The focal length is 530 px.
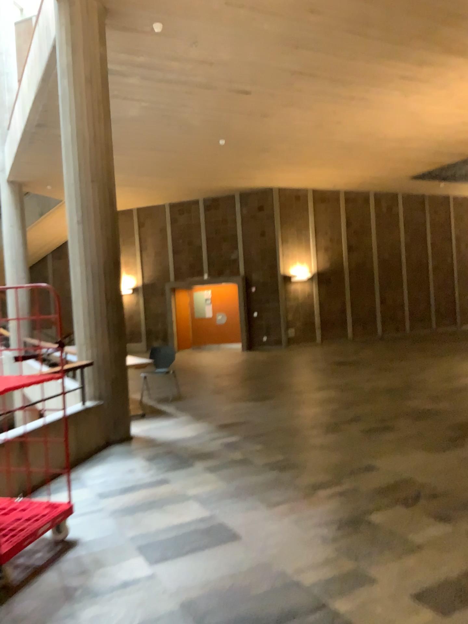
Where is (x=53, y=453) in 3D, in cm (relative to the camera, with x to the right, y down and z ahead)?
(-120, 95, 349)

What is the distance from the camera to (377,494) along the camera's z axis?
378cm

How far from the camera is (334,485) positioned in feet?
13.2

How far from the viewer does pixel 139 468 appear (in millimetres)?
4668

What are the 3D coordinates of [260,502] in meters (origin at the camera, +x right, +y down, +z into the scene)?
(0.19, 1.38, 3.78)

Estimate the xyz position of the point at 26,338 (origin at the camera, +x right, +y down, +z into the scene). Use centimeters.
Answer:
(-140, 19, 354)

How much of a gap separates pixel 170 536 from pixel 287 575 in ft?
2.85

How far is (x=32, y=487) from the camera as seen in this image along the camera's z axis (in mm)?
4035

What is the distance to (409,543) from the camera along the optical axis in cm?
303

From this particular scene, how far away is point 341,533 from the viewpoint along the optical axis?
3199 millimetres

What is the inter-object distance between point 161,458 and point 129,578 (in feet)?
6.92

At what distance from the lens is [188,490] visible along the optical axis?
13.5 ft

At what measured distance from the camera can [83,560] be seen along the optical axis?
3.06 m

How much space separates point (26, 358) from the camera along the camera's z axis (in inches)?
138
